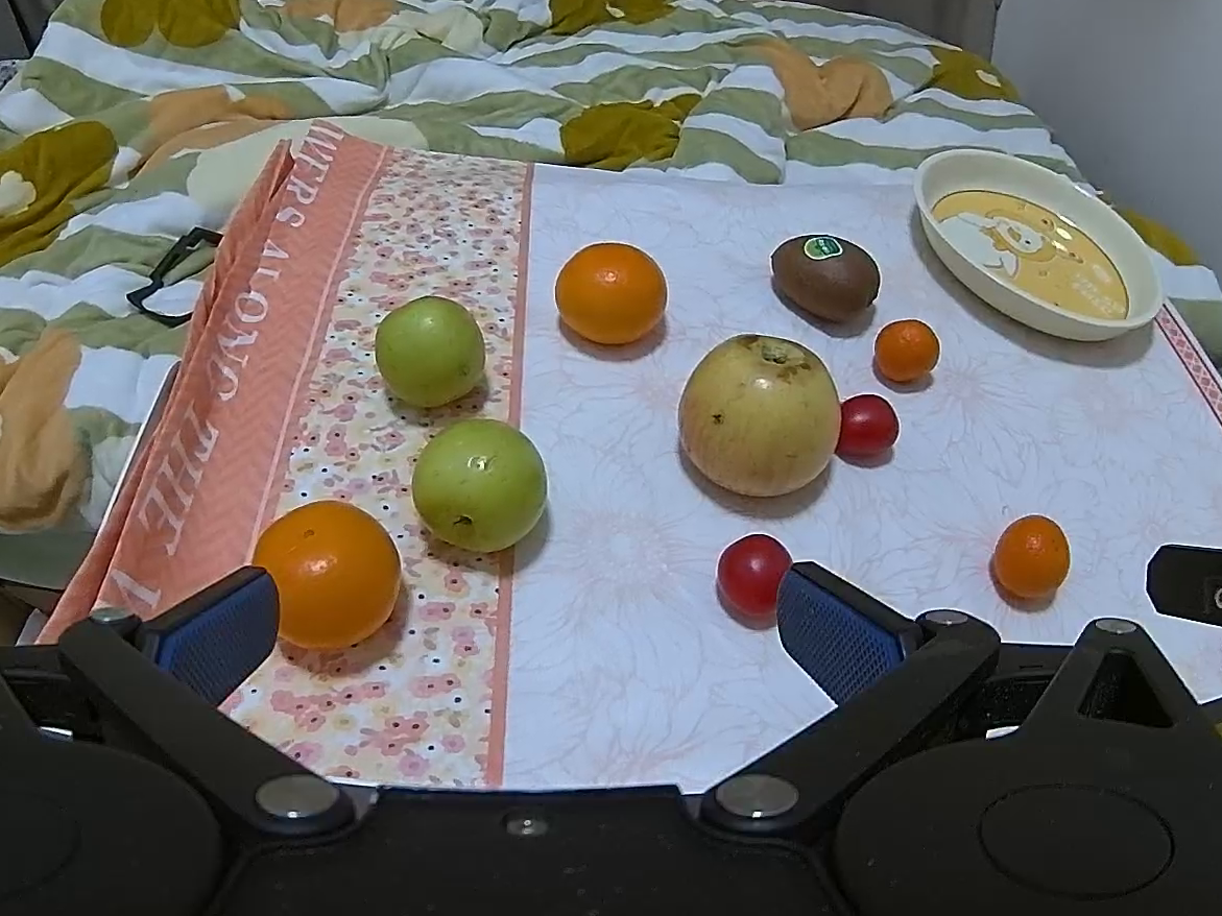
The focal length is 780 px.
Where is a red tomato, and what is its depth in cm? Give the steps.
Location: (755, 564)
Edges: (738, 611), (764, 534)
Size in pixels = √((764 - 738)² + (611 - 534)²) = 81 px
Actual size ≈ 3.2 cm
Depth = focal length × actual size / size in pixels = 780 × 3.2 / 81 = 30.8 cm
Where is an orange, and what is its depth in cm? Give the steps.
Location: (331, 560)
Edges: (306, 504), (356, 642)
Size in pixels = √((356 - 306)² + (642 - 504)²) = 147 px
Actual size ≈ 5.5 cm
Depth = focal length × actual size / size in pixels = 780 × 5.5 / 147 = 29.2 cm
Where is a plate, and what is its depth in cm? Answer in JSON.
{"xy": [1022, 235], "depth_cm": 47.4}
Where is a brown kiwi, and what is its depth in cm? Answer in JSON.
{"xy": [824, 273], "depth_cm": 39.6}
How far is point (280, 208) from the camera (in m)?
0.488
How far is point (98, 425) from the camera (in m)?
0.630
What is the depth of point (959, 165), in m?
0.497
